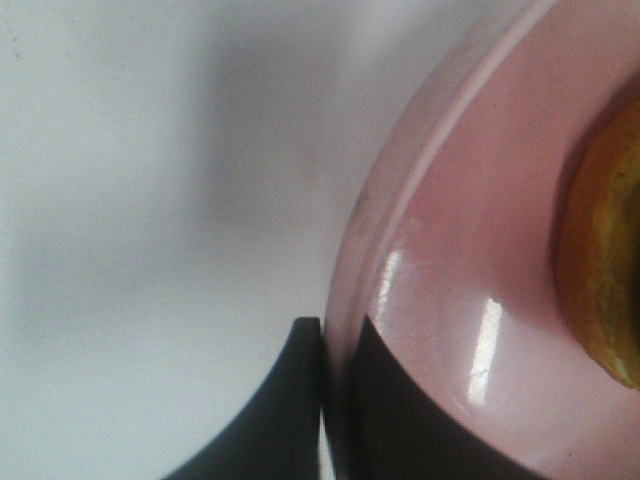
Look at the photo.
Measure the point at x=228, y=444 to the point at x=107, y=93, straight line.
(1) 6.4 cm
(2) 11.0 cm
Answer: (2)
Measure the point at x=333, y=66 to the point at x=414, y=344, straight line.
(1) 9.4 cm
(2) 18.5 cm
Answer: (1)
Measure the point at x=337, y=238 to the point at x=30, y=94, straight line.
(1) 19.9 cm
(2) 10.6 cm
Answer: (2)
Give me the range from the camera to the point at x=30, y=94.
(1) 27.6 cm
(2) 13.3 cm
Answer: (2)
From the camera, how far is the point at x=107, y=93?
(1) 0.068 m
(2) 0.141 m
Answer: (2)
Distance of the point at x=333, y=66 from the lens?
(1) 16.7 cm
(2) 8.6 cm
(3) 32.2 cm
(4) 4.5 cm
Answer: (1)
